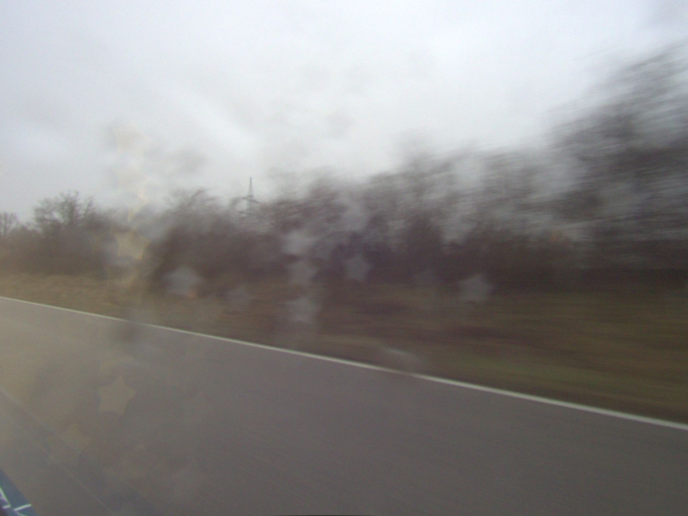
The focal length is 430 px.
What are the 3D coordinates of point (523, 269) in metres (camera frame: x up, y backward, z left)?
(-0.24, -9.29, -3.83)

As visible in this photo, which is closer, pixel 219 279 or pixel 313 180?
pixel 313 180

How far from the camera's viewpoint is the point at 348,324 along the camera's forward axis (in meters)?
10.0

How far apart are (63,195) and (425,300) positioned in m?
38.8

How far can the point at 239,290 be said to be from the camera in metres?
14.4

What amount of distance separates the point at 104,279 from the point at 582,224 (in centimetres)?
2241

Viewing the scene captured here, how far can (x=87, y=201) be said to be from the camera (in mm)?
37810

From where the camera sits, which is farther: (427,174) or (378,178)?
(378,178)

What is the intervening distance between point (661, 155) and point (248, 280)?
11711mm

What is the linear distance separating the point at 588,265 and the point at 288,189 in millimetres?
11215

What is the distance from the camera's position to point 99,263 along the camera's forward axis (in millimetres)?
24269

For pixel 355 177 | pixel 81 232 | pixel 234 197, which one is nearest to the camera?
pixel 355 177

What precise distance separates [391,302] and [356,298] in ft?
3.97

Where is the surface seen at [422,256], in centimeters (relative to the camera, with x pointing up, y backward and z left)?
(4, -1102, -198)

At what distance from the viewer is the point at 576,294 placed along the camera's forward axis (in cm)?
834

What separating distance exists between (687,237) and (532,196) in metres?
2.72

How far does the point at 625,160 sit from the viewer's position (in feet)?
27.6

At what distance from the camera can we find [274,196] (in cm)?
1806

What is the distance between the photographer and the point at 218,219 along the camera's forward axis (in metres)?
16.5

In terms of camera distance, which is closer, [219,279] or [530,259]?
[530,259]

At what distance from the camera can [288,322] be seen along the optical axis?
11.2 metres

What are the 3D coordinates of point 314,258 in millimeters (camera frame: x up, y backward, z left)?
(-4, -13672, 932)

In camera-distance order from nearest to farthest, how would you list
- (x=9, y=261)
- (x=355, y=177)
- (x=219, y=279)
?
1. (x=355, y=177)
2. (x=219, y=279)
3. (x=9, y=261)
